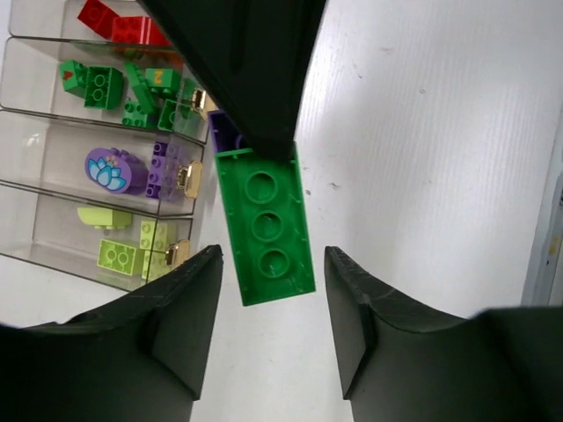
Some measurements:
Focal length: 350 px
> To start with the leftmost of the two items in the image, which should the arm pick up, the green lego at pixel x=260, y=189 or the green brick at pixel x=73, y=70?
the green brick
> Does moving the green brick at pixel x=73, y=70 leftward, as the camera sees it, eat into the gap between it and the green lego at pixel x=260, y=189?
no
> If only the right half of the picture were blacked out, would the purple lego at pixel x=114, y=169 be mostly blacked out too?
no
> To move the purple lego at pixel x=114, y=169 toward the frame edge it is already nearest, should the wrist yaw right or left?
right
